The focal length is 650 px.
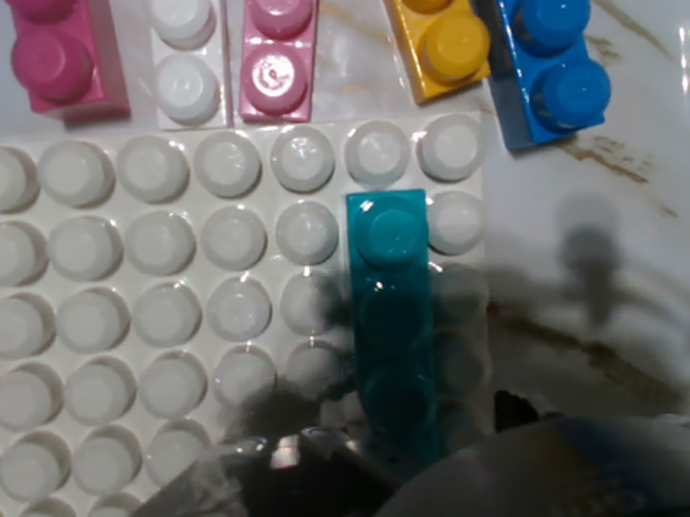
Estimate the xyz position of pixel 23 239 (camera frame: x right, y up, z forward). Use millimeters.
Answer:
(-134, 8, 268)

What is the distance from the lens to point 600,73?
0.847ft

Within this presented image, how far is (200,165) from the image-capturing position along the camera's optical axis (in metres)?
0.265

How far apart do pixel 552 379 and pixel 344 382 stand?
0.110 metres

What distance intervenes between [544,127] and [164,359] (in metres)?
0.189

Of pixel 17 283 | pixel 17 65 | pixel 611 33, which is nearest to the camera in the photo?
pixel 17 65

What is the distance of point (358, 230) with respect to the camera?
247mm

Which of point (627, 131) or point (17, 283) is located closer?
point (17, 283)

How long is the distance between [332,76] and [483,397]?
6.37 inches

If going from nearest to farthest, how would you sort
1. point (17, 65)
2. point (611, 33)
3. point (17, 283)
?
1. point (17, 65)
2. point (17, 283)
3. point (611, 33)

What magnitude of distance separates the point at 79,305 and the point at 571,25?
0.229 metres

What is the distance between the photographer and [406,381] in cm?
25.0

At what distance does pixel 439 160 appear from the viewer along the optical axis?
272 mm

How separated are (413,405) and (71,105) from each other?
182 mm

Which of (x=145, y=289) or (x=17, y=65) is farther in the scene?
(x=145, y=289)

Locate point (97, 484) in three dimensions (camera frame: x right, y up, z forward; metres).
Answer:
(-0.109, -0.099, 0.281)

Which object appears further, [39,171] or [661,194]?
[661,194]

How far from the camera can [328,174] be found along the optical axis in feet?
0.902

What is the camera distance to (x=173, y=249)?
0.271 m

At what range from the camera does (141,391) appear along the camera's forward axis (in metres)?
0.280

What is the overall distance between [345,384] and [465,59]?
0.483 feet

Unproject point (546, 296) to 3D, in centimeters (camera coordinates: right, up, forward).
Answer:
(9.8, -1.9, 32.3)

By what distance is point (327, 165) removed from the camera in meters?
0.272
